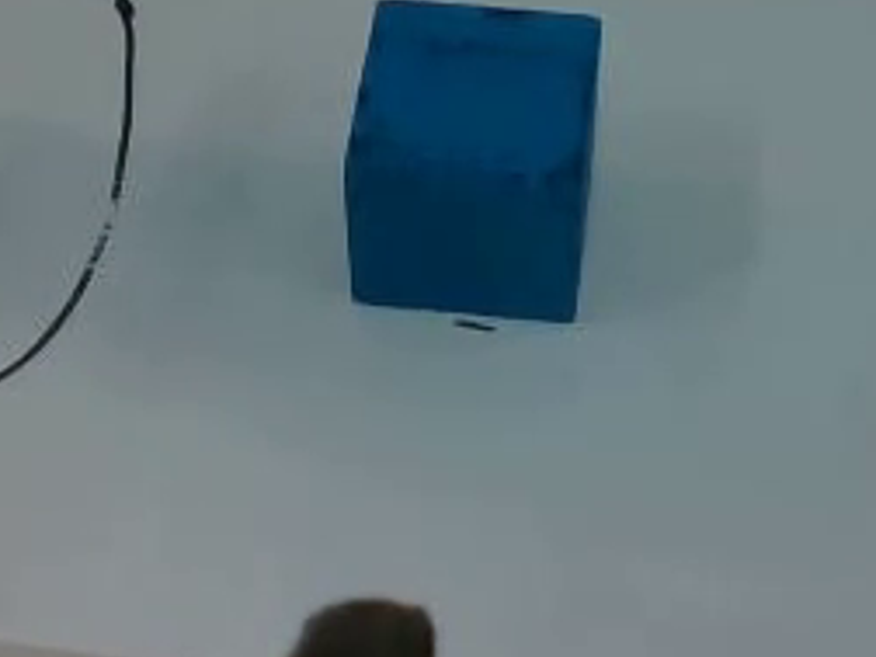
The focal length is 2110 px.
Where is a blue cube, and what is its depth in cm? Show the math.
Position in the image: (474, 109)
Edge pixels: (455, 314), (482, 9)
Apparent size = √((482 − 455)² + (314 − 9)²) = 306 px
Real size ≈ 6.7 cm
Distance = focal length × real size / apparent size = 2110 × 6.7 / 306 = 46.2 cm
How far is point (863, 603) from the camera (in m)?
0.42
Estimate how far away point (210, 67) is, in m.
0.52
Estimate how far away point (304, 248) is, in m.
0.48
